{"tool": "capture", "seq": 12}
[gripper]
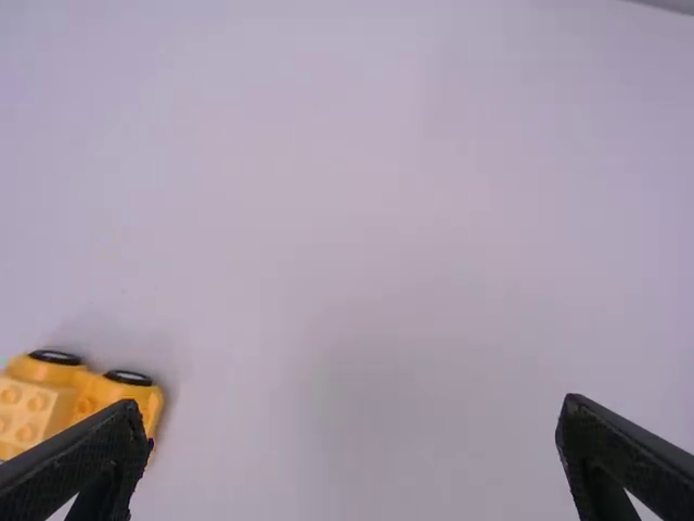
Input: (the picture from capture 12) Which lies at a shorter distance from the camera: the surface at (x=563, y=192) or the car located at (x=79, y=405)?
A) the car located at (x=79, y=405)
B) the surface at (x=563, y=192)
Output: A
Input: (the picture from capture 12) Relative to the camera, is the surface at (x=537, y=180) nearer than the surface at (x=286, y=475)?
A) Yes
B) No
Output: B
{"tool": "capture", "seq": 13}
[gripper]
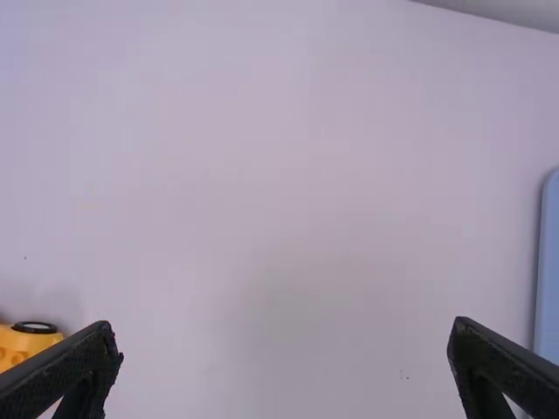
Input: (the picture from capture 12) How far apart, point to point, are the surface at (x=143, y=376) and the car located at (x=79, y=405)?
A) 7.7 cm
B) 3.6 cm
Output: B
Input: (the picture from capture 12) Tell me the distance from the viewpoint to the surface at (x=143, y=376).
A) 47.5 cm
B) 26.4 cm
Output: B
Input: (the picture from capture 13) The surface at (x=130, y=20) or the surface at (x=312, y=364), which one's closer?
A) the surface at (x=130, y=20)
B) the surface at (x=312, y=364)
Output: B
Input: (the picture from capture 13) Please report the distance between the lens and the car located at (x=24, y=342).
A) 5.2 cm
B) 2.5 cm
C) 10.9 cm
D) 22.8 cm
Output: D
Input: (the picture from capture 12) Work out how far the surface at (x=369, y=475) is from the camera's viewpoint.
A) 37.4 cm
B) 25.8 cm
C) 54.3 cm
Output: B
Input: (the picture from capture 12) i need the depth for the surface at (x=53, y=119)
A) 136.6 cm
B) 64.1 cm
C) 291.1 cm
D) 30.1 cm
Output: D
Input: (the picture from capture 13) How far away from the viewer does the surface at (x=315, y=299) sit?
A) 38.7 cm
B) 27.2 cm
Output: B
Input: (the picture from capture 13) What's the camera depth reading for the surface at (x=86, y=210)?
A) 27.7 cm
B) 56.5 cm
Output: A
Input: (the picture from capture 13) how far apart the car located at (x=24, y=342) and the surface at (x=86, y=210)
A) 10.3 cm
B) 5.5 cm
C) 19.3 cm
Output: A
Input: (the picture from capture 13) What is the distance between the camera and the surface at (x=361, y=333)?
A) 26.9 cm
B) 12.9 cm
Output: A
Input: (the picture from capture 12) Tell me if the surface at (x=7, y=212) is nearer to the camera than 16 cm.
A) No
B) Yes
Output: A
